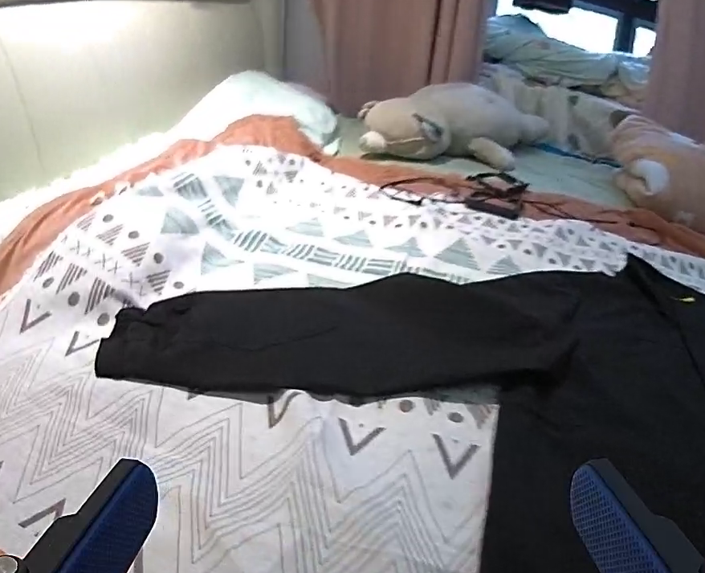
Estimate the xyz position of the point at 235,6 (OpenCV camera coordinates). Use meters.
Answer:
(-0.377, -0.911, 1.393)

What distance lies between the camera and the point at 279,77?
1681 millimetres

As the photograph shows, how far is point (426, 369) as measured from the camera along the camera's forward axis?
1.547ft

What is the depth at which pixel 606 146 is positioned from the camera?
1597 millimetres

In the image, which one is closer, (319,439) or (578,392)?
(319,439)

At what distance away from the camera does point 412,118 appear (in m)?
1.206

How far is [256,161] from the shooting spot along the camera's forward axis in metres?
0.884

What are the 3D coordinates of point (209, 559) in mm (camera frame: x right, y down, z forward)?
(-92, 173, 272)

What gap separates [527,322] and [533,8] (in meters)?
1.838

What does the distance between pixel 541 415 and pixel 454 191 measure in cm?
68.7

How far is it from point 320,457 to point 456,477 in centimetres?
10.9

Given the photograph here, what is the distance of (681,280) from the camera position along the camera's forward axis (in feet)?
2.519

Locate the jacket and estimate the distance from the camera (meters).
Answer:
(638, 403), 0.449 meters

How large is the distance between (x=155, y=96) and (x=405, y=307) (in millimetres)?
852

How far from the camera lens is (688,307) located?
652mm

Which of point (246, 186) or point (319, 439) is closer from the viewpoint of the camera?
point (319, 439)

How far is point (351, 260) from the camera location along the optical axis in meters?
0.710
